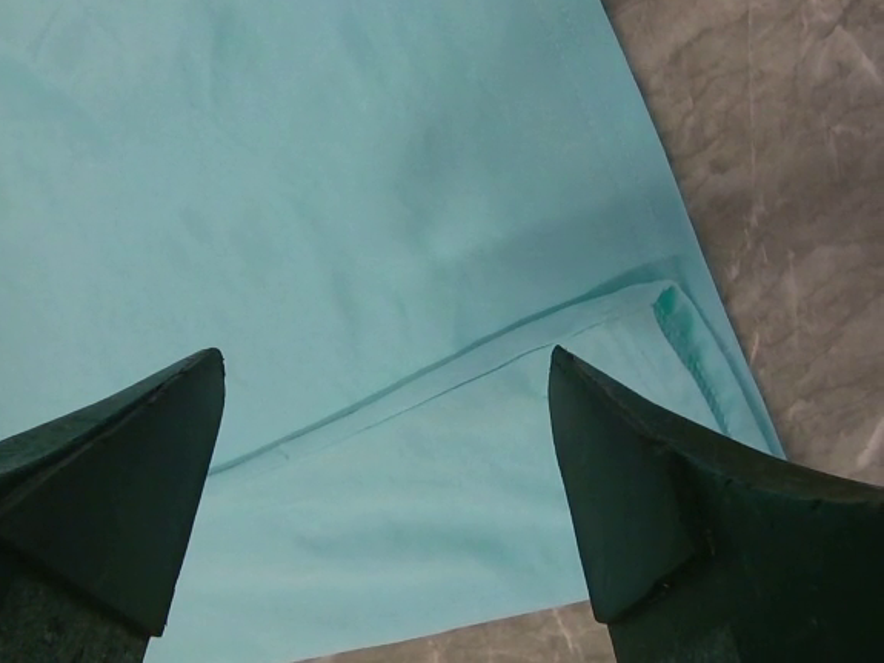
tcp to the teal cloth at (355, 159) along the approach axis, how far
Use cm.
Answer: 9.4 centimeters
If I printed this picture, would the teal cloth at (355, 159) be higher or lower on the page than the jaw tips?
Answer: higher
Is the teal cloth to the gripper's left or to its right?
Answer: left
